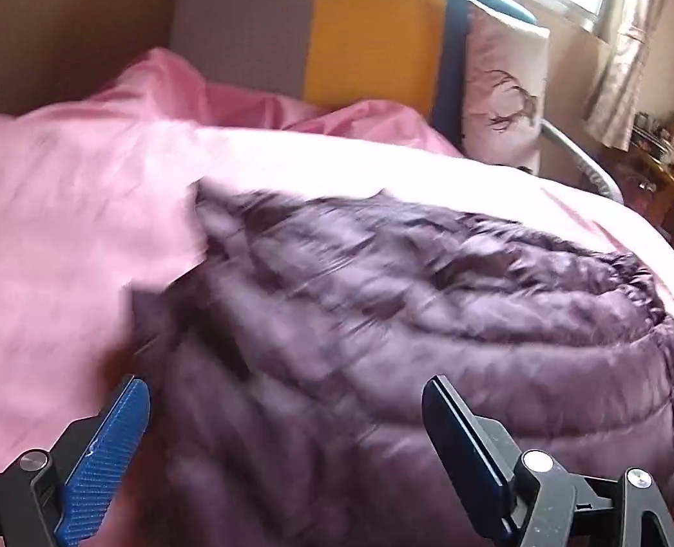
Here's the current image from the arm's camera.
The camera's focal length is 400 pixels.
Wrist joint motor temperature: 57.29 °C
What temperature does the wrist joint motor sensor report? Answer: The wrist joint motor sensor reports 57.29 °C.
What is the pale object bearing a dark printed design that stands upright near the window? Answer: It is a cushion.
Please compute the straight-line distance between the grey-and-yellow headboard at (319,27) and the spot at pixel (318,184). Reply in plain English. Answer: I get 75 centimetres.
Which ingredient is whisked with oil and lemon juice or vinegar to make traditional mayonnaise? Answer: Egg yolk
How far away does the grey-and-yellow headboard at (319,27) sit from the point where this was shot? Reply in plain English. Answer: Maybe 92 centimetres.
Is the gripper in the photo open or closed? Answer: The gripper is open.
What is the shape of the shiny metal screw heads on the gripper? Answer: Round
